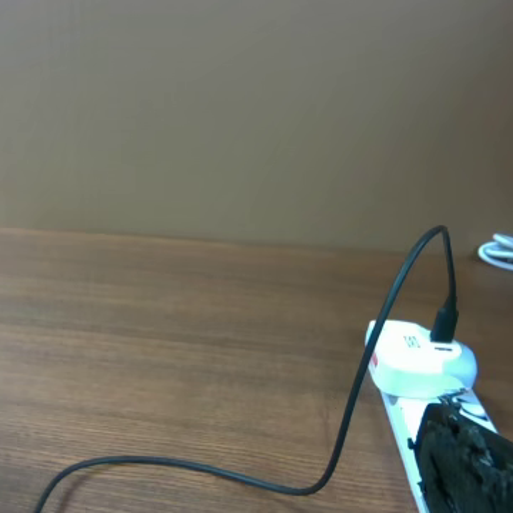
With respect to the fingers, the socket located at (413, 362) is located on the right.
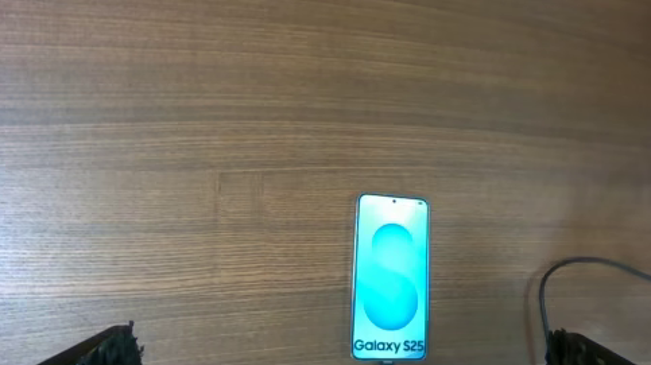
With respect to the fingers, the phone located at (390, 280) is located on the right.
